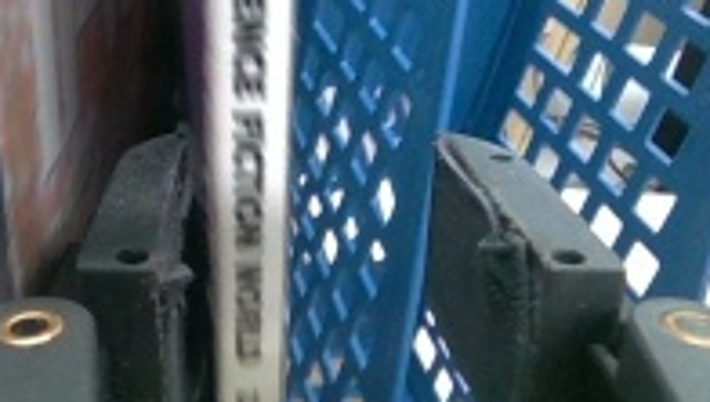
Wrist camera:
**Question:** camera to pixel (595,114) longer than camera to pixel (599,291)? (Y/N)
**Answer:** Y

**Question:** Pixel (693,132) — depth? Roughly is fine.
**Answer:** approx. 222mm

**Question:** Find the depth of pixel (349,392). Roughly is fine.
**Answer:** approx. 217mm

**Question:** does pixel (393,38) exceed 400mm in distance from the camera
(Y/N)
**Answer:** N

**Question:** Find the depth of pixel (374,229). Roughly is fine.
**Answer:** approx. 204mm

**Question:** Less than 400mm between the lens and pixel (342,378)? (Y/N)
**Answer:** Y

